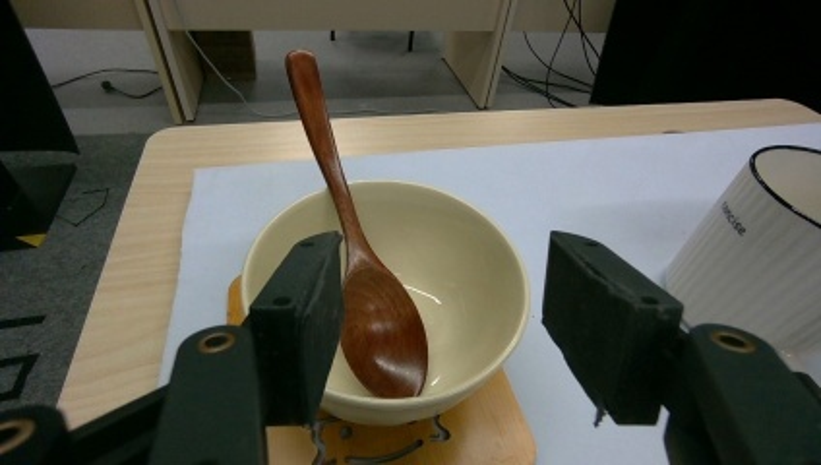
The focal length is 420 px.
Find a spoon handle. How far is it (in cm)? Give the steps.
Position in the image: (301, 62)
Opposite edges: (295, 50), (362, 259)
Size in the image = sqrt((362 - 295)^2 + (259 - 50)^2) = 219 px
Actual size ≈ 11.2 cm
Depth = focal length * actual size / size in the image = 420 * 11.2 / 219 = 21.5 cm
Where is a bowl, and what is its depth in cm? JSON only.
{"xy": [442, 247], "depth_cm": 22.8}
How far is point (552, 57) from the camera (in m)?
2.267
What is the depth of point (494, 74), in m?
1.724
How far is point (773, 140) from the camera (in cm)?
44.1
